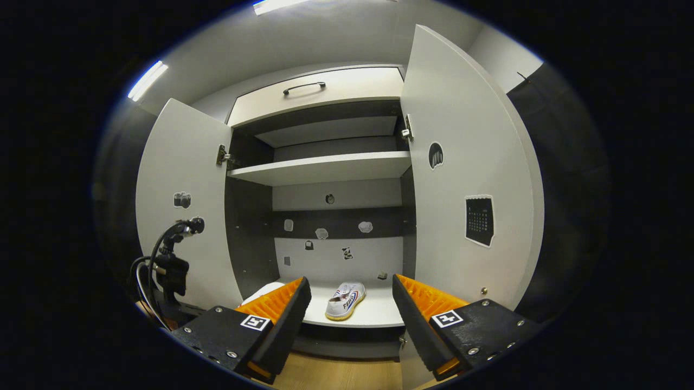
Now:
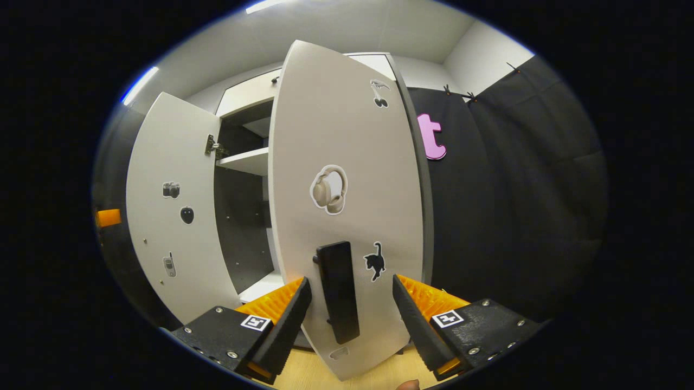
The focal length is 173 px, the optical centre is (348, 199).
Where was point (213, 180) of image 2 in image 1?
[224, 190]
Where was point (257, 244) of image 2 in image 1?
[265, 252]
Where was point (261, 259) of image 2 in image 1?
[268, 267]
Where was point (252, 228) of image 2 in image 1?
[260, 238]
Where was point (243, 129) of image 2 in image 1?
[255, 140]
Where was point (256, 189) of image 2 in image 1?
[267, 199]
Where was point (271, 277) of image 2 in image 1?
[276, 283]
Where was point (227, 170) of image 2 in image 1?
[239, 181]
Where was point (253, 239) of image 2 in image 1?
[260, 248]
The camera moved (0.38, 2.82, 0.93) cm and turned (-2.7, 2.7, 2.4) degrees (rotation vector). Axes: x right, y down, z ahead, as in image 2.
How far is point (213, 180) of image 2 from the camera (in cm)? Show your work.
Same point in image 1: (224, 190)
Lens distortion: too large to triangulate
Estimated depth ~ 37.2 cm
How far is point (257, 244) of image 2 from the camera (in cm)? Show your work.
Same point in image 1: (265, 252)
Lens distortion: too large to triangulate
Estimated depth ~ 56.7 cm
